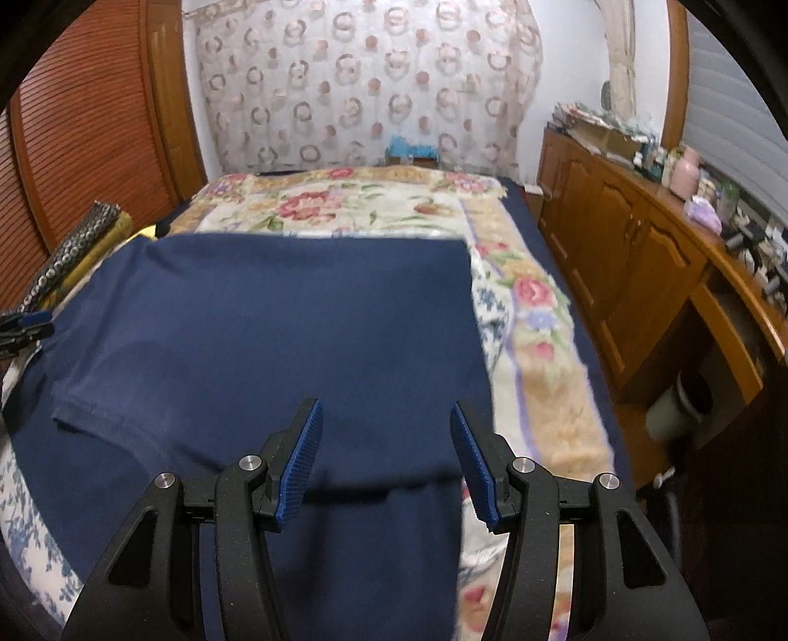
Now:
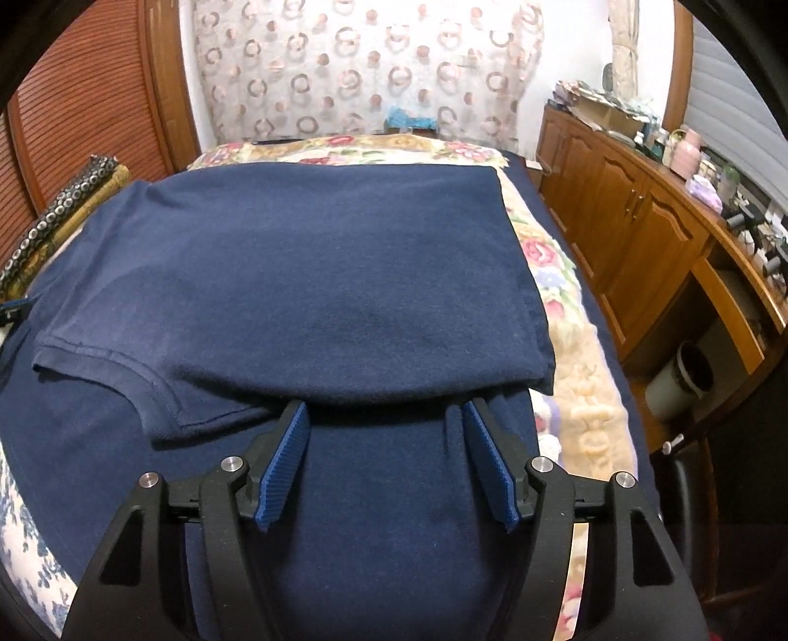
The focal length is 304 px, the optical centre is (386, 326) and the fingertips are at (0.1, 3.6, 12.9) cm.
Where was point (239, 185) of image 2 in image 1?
[232, 254]
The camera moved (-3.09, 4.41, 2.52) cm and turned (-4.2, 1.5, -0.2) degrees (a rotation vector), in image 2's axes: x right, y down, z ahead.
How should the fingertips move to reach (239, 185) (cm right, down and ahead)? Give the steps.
Match in image 1: (232, 254)
Lens distortion: too large to triangulate
Estimated depth ≈ 25.0 cm
Right of the camera ≈ -14.4 cm
Down from the camera ≈ -13.9 cm
Offset = (right, down, depth) − fingertips = (-14.4, -13.9, 25.0) − (0.1, 3.6, 12.9) = (-14.5, -17.5, 12.1) cm
Would closing now pinch that exact spot? no
